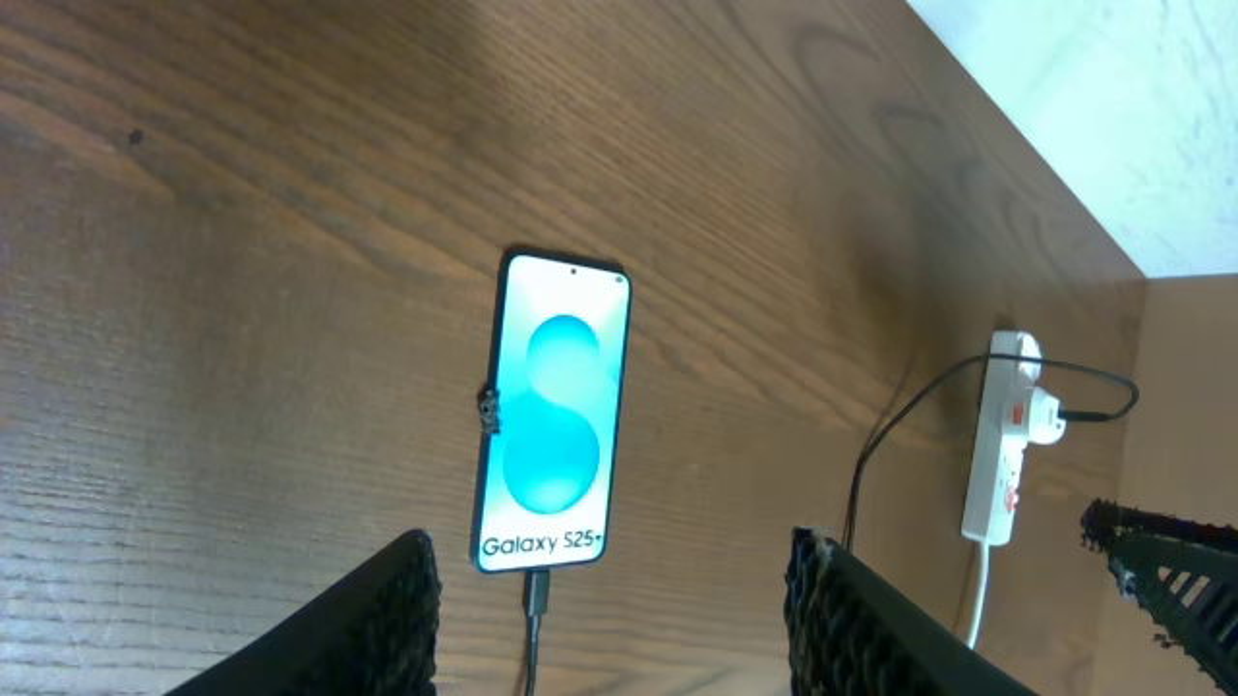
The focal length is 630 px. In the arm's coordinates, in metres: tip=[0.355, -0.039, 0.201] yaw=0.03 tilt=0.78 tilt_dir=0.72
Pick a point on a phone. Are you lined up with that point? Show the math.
Phone: pixel (565, 292)
Where the gripper would land, going straight down: (317, 428)
Offset right in the image ≈ 0.113 m
Offset up in the image ≈ 0.064 m
Image right, in the arm's axes = (cos(yaw), sin(yaw)) = (cos(0.03), sin(0.03)) = (1.000, 0.030)
Image up, in the arm's axes = (-sin(yaw), cos(yaw)) = (-0.030, 1.000)
Move = offset right * image right + offset up * image up = 0.113 * (1.000, 0.030) + 0.064 * (-0.030, 1.000) = (0.111, 0.067) m
New position = tip + move = (0.355, -0.039) + (0.111, 0.067) = (0.466, 0.028) m
Length of the move = sqrt(0.111^2 + 0.067^2) = 0.130 m
Lined up (within 0.02 m)? 0.130 >= 0.02, so no
